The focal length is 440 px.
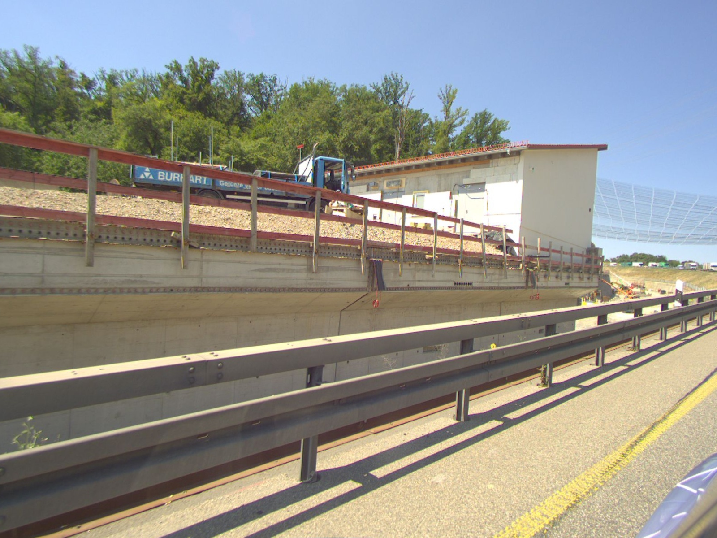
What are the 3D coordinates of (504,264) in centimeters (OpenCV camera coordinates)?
(571, -17, 1778)

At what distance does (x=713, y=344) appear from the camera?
30.0 feet

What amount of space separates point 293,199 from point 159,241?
1097 centimetres

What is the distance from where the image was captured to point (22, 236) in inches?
260

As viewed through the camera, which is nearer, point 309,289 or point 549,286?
point 309,289

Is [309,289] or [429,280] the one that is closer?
[309,289]

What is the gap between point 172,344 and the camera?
31.1ft

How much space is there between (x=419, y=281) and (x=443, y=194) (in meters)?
10.1

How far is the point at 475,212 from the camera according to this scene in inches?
855

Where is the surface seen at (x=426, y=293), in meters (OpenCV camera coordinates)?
(2.19, 0.76, 14.61)

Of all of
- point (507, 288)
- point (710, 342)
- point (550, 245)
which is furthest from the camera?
point (550, 245)

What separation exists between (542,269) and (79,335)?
17.9 m

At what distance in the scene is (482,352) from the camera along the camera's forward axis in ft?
62.6

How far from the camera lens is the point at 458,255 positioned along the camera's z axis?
15.4 meters

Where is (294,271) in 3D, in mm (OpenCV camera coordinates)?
(-1510, 62, 10423)

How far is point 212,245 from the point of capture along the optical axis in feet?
29.2

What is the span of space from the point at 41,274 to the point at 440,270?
1097cm

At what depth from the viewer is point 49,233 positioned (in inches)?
271

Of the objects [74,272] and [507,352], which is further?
[507,352]

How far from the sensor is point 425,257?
14037 millimetres

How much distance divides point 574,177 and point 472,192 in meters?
6.66

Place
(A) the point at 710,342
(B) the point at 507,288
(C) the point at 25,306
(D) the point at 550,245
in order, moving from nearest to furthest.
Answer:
(C) the point at 25,306 → (A) the point at 710,342 → (B) the point at 507,288 → (D) the point at 550,245

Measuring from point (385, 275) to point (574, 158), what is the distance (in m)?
16.9
